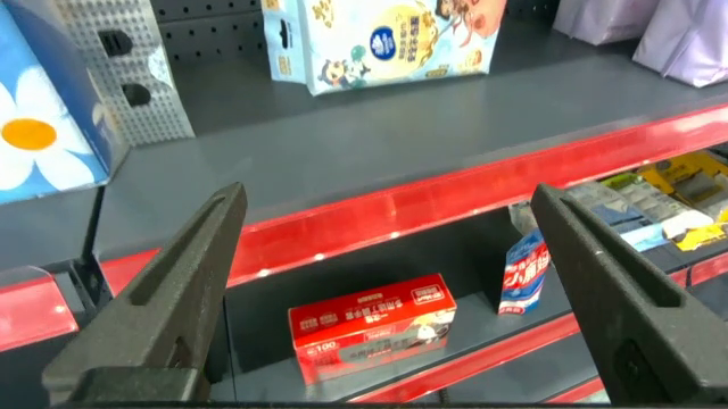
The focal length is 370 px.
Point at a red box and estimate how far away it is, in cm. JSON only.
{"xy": [370, 330], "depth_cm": 51.7}
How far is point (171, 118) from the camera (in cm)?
32.1
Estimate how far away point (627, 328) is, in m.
0.082
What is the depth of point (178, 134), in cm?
33.4
